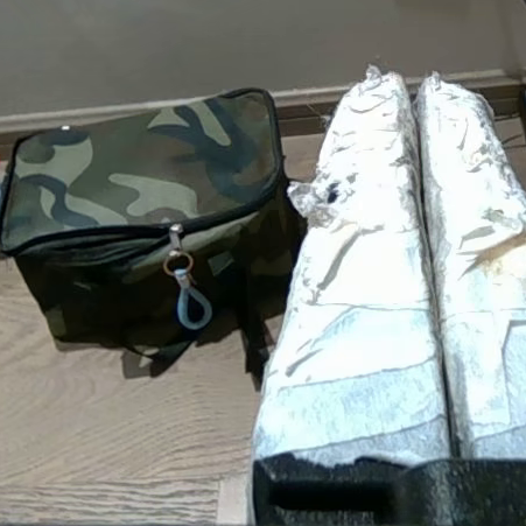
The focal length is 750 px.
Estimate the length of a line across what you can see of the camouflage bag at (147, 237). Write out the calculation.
Actual size ≈ 28.3 cm
Edge pixels: (123, 118), (173, 358)
Size in the image = √((173 - 123)² + (358 - 118)²) = 245 px
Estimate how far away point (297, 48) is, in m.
1.01
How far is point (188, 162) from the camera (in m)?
0.83
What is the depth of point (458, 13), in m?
0.98
